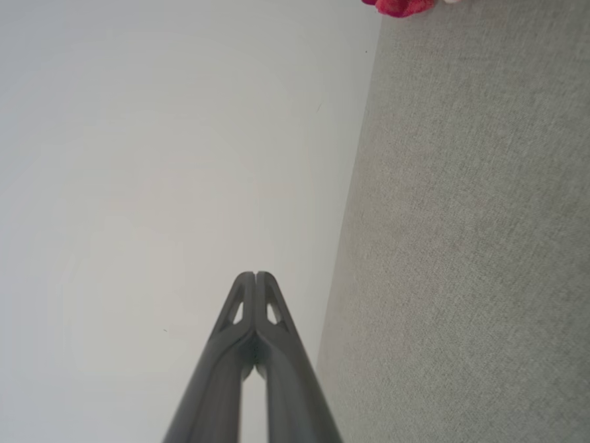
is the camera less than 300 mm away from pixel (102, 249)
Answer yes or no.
no
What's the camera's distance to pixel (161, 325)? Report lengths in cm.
Somewhere near 62.2 cm.
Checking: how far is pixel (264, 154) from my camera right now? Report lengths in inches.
Looks like 21.2 in.
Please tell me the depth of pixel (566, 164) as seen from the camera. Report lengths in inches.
Somewhere near 5.5 in.
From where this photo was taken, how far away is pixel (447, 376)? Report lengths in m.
It's 0.207 m away.
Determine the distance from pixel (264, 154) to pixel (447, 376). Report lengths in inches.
My estimate is 16.3 in.
